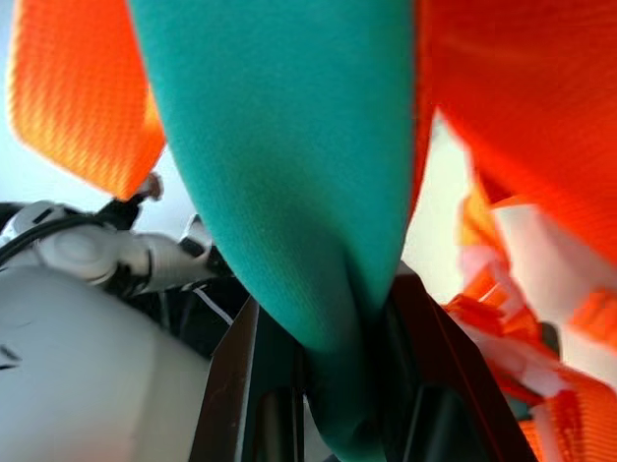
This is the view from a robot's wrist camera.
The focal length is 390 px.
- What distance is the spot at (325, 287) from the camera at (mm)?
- 60 millimeters
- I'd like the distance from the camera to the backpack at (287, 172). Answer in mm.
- 56 millimeters
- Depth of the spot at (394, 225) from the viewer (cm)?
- 6.1 centimeters
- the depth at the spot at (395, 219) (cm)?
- 6.1 centimeters
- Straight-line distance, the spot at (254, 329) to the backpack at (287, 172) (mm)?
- 25 millimeters
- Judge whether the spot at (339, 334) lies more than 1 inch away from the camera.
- Yes
